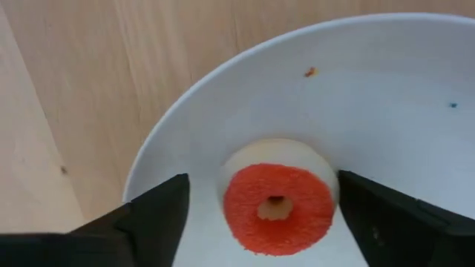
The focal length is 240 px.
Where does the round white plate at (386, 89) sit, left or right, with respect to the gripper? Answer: right
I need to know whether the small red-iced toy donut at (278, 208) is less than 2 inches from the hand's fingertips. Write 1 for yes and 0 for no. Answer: 1
